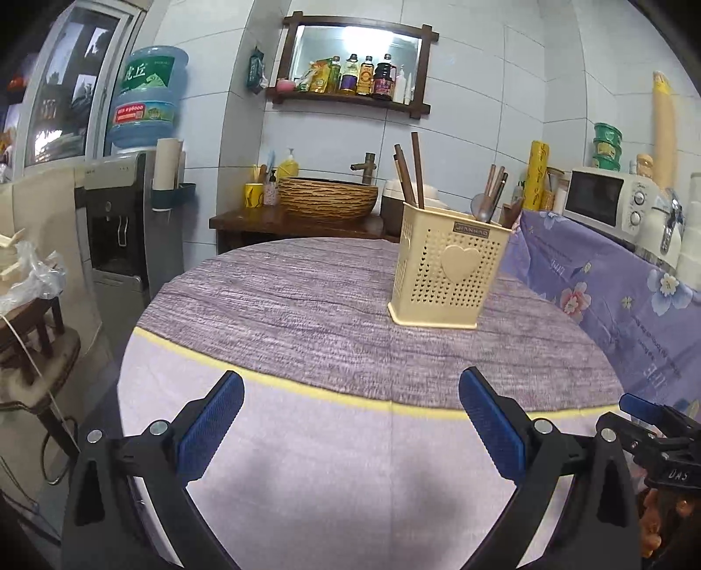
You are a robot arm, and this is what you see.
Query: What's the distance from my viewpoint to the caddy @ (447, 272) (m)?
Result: approximately 0.325 m
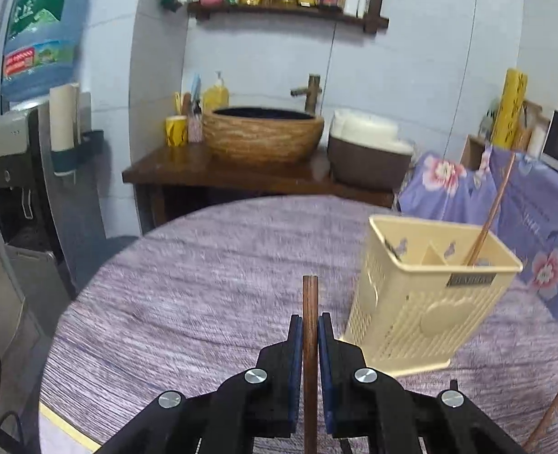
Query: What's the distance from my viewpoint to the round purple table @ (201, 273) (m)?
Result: approximately 0.378 m
